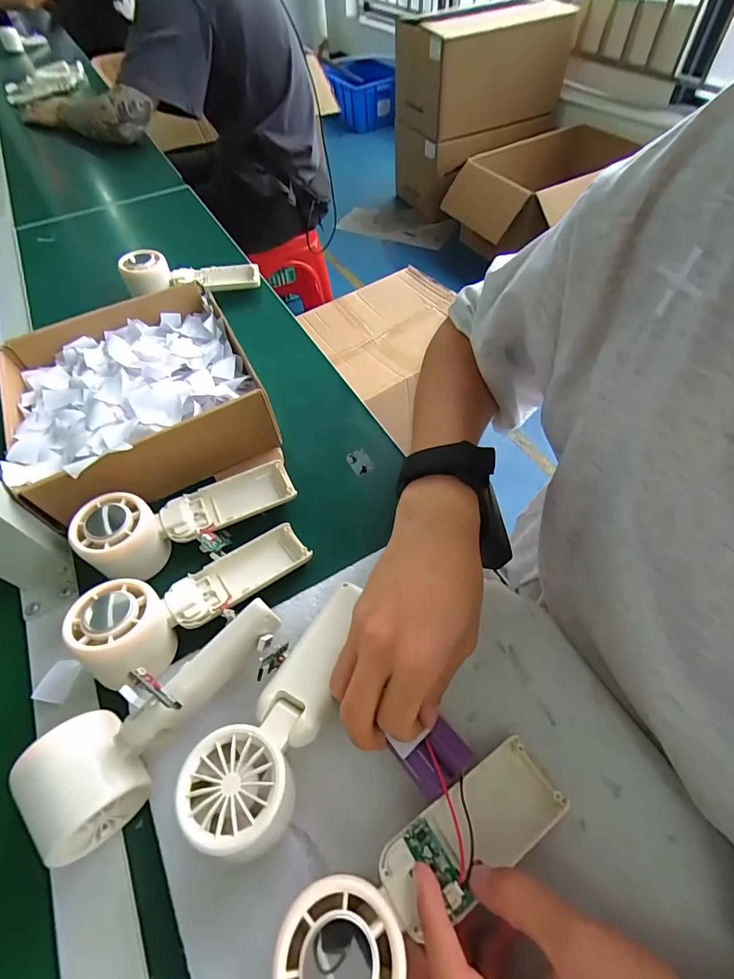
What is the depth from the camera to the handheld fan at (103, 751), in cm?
26.8
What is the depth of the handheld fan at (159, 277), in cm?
56.2
